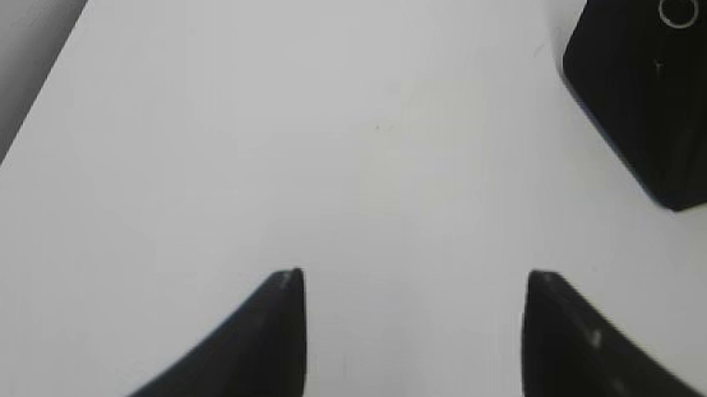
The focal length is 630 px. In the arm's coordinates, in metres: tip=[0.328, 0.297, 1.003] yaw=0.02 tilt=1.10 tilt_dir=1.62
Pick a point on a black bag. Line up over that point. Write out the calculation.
Black bag: at (685, 61)
Going straight down, the gripper lands: below the image
Offset right in the image ≈ 0.145 m
Offset up in the image ≈ 0.215 m
Image right, in the arm's axes = (cos(yaw), sin(yaw)) = (cos(0.02), sin(0.02)) = (1.000, 0.020)
Image up, in the arm's axes = (-sin(yaw), cos(yaw)) = (-0.020, 1.000)
Move = offset right · image right + offset up · image up = 0.145 · (1.000, 0.020) + 0.215 · (-0.020, 1.000) = (0.141, 0.218) m
New position = tip + move = (0.328, 0.297) + (0.141, 0.218) = (0.469, 0.515) m
Length of the move = √(0.141² + 0.218²) = 0.260 m
Lined up already (within 0.02 m)? 0.260 ≥ 0.02, so no
